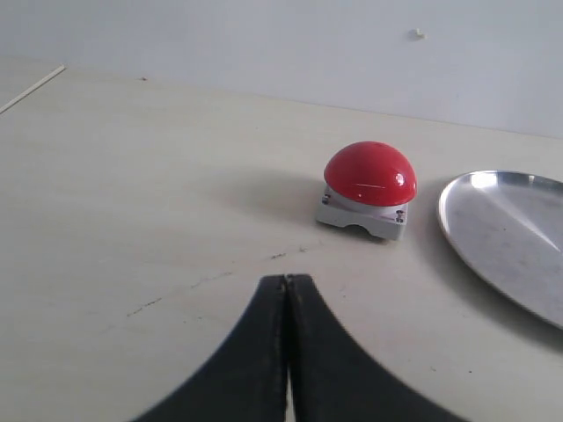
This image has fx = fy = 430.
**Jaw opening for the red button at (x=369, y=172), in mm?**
88

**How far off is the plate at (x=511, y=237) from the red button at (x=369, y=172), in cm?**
17.6

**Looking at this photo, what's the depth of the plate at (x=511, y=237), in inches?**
17.9

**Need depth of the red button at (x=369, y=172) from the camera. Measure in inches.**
16.1

